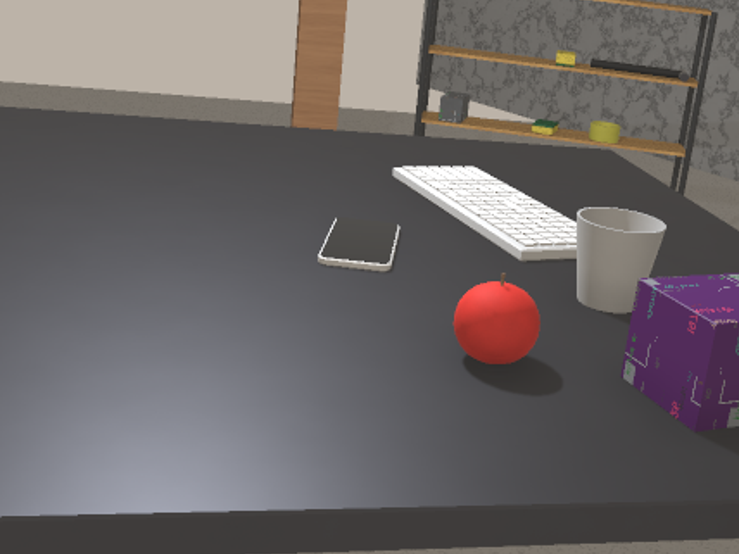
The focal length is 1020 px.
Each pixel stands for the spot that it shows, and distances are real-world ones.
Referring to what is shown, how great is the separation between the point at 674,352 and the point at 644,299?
2.08 inches

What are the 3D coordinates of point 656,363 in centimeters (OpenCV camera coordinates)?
(22.4, 6.8, 77.7)

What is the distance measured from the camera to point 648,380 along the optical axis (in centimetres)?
78.9

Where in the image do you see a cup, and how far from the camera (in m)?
[613,256], 0.940 m

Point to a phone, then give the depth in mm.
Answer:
(360,244), 1073 mm

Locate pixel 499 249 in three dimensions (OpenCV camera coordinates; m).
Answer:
(0.146, -0.031, 1.129)

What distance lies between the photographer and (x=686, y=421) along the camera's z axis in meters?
0.75

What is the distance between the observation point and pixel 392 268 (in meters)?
1.03

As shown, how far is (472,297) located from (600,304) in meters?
0.21

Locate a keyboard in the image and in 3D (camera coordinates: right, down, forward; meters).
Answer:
[496,211], at (0.154, -0.079, 1.215)

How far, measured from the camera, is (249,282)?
96.1 centimetres

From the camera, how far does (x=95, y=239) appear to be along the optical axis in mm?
1039

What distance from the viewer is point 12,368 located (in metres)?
0.75

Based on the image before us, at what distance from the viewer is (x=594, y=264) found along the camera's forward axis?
3.130 ft

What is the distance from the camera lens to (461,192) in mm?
1289

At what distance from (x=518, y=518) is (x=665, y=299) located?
9.10 inches

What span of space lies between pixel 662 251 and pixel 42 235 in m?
0.68
